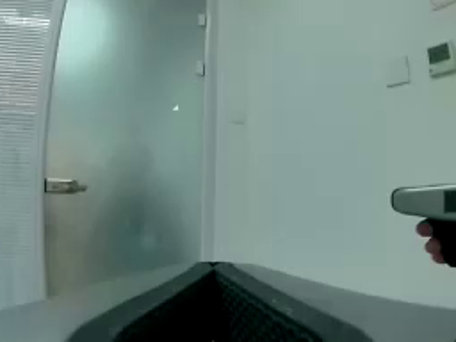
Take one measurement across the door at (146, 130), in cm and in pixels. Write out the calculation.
Actual size ≈ 79.4 cm
Edge pixels: (48, 129), (201, 132)
Apparent size = √((201 - 48)² + (132 - 129)²) = 153 px
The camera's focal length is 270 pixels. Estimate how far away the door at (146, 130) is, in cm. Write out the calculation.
Depth = focal length × actual size / apparent size = 270 × 79.4 / 153 = 140.1 cm
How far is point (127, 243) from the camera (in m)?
1.315
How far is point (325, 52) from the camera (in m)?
1.029
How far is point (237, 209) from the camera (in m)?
1.460
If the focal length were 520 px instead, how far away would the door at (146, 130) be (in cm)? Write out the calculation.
Depth = focal length × actual size / apparent size = 520 × 79.4 / 153 = 269.9 cm
